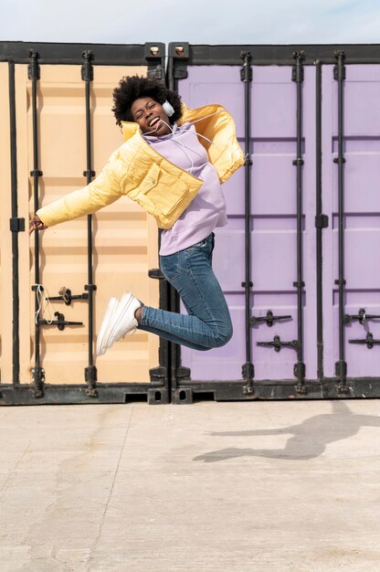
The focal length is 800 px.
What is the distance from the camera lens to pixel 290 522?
3.96m

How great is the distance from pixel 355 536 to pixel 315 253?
3884 mm

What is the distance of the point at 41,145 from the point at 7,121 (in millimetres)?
367

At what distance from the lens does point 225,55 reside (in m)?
7.19

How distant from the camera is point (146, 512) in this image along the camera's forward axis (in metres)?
4.15

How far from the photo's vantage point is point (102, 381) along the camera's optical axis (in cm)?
729

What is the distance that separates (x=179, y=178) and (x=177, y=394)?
3529mm

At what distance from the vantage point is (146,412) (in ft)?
22.8

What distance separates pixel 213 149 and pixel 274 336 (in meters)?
3.16

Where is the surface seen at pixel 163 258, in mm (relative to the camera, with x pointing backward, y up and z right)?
(-4512, 158, -153)

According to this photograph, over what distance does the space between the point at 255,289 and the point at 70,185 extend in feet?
6.30

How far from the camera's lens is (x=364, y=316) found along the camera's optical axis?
730cm

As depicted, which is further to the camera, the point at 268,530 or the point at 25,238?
the point at 25,238

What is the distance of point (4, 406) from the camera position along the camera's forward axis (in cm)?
727

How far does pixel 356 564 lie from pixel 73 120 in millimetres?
4931

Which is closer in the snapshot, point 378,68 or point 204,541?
point 204,541

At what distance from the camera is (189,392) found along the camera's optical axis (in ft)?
23.9

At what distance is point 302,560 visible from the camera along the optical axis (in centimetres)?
346

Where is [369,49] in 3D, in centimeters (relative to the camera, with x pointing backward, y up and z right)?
(-732, 217, 165)

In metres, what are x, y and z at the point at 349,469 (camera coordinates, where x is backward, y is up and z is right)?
(-4.93, -1.14, 0.99)

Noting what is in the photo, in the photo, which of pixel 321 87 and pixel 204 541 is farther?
pixel 321 87
